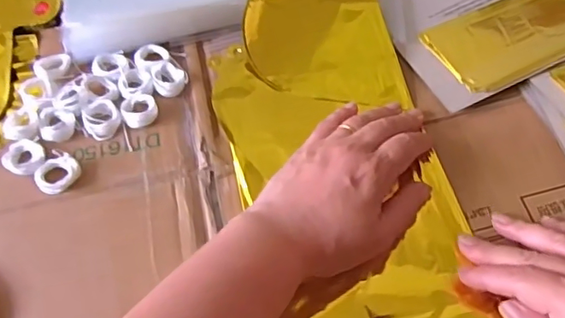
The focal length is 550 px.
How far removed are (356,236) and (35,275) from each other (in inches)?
8.33

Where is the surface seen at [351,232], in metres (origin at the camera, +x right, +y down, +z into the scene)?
(0.043, 0.044, 0.337)

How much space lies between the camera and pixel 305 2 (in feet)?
1.48

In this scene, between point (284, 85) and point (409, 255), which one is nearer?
point (409, 255)

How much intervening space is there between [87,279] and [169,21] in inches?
8.58

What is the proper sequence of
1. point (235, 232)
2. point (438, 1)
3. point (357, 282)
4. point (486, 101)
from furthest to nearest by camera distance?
point (438, 1) → point (486, 101) → point (357, 282) → point (235, 232)

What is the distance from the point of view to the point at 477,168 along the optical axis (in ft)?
1.29

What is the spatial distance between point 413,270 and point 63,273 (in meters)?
0.23

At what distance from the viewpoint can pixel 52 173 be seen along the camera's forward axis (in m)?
0.41

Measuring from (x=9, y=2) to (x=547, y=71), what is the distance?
477mm

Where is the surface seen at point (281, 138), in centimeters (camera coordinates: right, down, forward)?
(0.0, -1.7, 41.9)

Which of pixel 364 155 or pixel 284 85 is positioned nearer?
pixel 364 155

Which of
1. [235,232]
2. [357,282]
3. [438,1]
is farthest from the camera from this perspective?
[438,1]

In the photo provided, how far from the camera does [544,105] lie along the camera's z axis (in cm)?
39.9

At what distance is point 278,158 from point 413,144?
0.333 feet

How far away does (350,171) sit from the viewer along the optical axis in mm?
344

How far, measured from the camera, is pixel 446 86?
419mm

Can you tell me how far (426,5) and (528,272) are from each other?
0.843 feet

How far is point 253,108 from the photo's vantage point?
1.410 feet

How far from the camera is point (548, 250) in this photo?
331 millimetres

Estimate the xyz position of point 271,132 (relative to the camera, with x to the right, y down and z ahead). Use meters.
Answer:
(-0.008, -0.021, 0.421)

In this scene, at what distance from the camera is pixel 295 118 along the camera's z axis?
1.405ft

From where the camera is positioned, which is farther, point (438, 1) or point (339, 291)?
point (438, 1)
